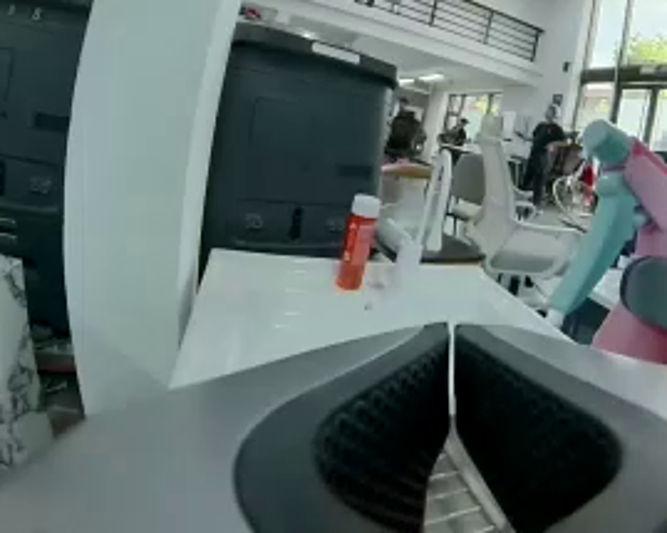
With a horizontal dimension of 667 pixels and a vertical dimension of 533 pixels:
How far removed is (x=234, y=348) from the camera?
66.7 centimetres

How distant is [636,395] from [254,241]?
39.35 inches

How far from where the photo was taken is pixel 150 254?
682 mm

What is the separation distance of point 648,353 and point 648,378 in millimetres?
77

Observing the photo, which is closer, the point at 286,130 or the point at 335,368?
the point at 335,368

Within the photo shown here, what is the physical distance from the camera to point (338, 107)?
955 mm

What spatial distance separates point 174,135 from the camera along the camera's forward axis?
1.984ft

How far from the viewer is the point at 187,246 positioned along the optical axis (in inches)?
29.62

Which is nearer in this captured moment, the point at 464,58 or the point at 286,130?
the point at 286,130

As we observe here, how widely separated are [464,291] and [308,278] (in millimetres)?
405

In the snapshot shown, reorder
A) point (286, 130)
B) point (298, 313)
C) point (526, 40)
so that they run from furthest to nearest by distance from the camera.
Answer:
point (526, 40) > point (286, 130) > point (298, 313)

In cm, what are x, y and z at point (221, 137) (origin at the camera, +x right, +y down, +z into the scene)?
(-28.1, -29.7, 89.3)

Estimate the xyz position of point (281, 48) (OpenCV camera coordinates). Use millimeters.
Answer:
(-146, -496, 797)

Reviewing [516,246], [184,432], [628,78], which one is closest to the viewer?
[184,432]

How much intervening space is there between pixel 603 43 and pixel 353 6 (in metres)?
4.241

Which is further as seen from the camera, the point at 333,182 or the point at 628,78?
the point at 628,78

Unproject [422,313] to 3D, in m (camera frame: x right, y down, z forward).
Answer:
(0.198, 0.112, 0.864)

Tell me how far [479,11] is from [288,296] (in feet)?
21.168

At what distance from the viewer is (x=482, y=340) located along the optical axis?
0.323ft

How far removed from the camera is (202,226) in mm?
972

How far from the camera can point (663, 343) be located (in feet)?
0.375

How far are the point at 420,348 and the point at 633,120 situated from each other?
6296 mm

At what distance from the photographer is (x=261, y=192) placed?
3.202ft
